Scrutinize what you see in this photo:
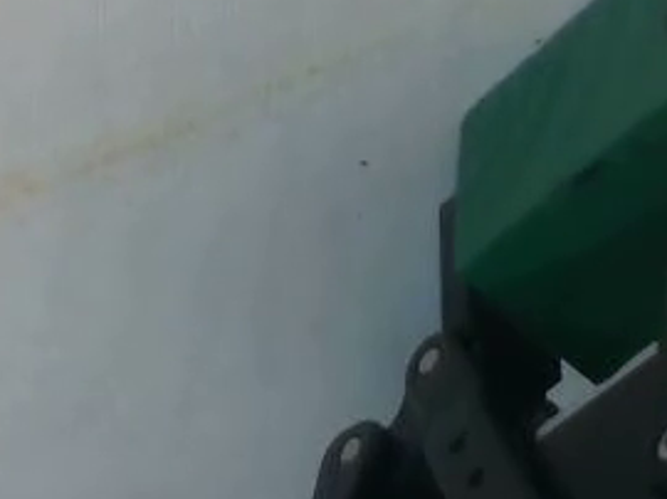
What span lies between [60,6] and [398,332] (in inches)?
3.65

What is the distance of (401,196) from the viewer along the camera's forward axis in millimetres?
288

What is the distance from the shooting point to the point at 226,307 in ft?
1.011

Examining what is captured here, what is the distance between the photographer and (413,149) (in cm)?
28.1

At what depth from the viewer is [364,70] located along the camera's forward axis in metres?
0.273

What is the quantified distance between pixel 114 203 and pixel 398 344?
6.4 cm

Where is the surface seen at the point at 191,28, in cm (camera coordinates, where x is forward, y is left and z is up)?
(27.2, 2.5, 3.9)

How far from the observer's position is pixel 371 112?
27.8 cm

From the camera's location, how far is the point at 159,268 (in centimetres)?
30.4

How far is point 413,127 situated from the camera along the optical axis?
27.8 centimetres

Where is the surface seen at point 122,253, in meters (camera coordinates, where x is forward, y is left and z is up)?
(0.302, 0.042, -0.001)

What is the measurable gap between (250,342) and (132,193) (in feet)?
0.136

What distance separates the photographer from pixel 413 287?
0.985ft

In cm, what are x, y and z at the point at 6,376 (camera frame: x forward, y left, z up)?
(32.5, 7.0, -2.7)

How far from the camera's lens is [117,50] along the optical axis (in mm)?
276

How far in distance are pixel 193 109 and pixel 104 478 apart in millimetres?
101
